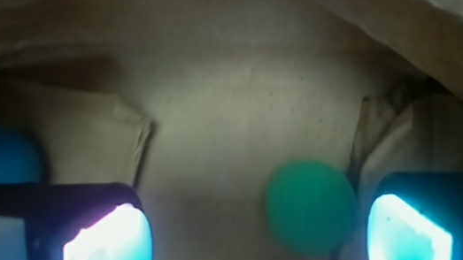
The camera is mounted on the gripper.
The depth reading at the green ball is 124 mm.
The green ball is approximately 38 mm in width.
